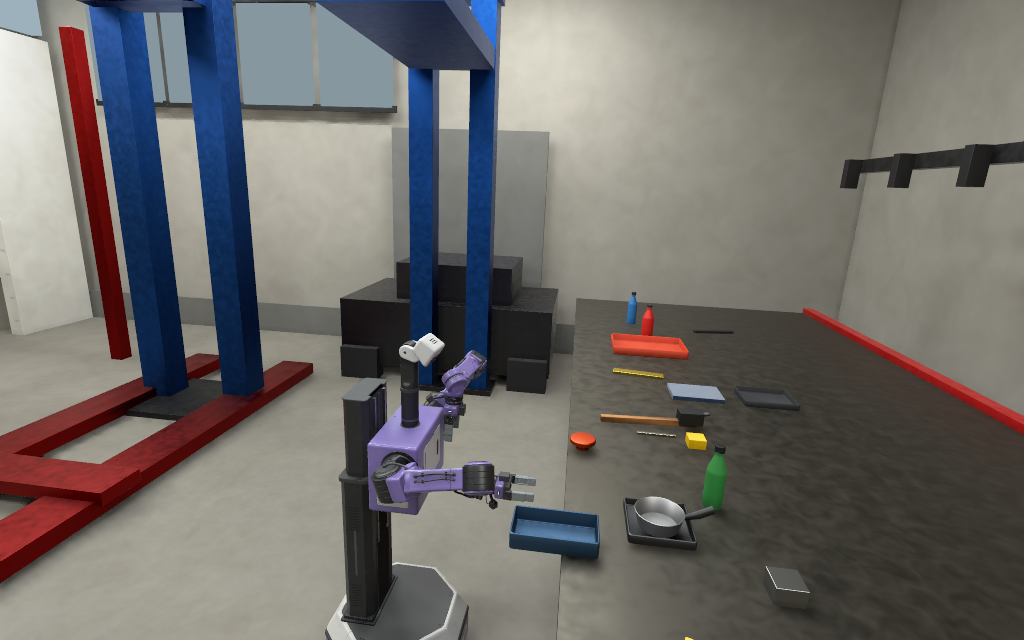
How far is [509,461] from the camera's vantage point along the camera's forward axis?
353.1cm

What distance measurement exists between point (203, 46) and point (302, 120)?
2.336 meters

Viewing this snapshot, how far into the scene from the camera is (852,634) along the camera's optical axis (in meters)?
1.060

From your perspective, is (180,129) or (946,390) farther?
(180,129)

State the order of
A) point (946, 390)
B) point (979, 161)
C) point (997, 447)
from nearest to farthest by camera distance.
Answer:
point (997, 447) < point (979, 161) < point (946, 390)

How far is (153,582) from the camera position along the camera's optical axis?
2358 millimetres

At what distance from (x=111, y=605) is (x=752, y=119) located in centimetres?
604.8

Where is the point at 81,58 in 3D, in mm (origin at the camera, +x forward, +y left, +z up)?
(4513, 3769, 2289)

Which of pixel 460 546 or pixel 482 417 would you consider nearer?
pixel 460 546

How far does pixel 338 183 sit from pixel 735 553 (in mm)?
5696

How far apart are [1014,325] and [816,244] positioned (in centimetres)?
223.5

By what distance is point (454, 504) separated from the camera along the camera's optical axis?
3.028m

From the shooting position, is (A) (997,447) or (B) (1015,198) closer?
(A) (997,447)

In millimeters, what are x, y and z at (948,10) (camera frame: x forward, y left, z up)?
(4147, -3512, 2490)

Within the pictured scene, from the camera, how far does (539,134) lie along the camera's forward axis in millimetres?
5369

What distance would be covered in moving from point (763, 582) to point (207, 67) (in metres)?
4.247

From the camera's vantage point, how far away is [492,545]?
8.839 feet

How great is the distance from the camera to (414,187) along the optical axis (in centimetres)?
430.1

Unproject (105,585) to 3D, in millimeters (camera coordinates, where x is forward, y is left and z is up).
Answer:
(2329, 1837, -1200)

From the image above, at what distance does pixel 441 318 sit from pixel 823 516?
3686 millimetres

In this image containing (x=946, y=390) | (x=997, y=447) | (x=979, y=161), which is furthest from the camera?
(x=946, y=390)

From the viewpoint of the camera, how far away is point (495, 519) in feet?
9.537

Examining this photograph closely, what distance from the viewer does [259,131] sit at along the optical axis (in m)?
5.884
